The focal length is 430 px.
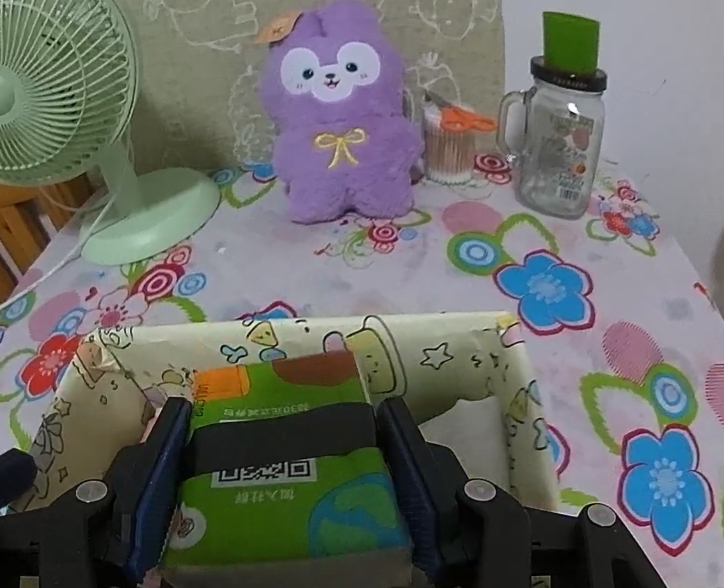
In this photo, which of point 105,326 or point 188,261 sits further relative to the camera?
point 188,261

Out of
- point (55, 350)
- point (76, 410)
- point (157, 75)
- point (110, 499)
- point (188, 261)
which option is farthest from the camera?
point (157, 75)

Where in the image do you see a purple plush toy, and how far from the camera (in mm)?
[340, 115], 349 mm

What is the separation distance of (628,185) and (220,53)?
493 millimetres

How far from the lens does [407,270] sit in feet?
1.126

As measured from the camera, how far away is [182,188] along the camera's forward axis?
1.430 ft

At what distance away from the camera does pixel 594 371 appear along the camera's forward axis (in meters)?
0.258

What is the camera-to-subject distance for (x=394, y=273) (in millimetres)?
342

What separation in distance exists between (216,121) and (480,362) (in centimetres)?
43.5

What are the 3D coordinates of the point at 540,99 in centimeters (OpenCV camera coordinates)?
(16.4, -16.8, 32.8)

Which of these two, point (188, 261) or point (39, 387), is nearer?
point (39, 387)

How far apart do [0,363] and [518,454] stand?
1.355ft

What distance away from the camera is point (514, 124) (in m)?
0.377

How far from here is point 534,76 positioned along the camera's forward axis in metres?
0.316

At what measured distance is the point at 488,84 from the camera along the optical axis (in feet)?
1.411

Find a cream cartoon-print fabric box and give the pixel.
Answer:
(525, 420)

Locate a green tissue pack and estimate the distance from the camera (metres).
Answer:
(287, 449), 0.095 metres

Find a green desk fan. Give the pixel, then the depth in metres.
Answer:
(30, 79), 0.210 metres

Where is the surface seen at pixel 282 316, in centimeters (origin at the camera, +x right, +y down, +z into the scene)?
(-5.9, 1.7, 31.5)

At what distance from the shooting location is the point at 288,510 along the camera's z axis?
82 mm

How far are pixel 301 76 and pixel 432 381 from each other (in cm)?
29.7
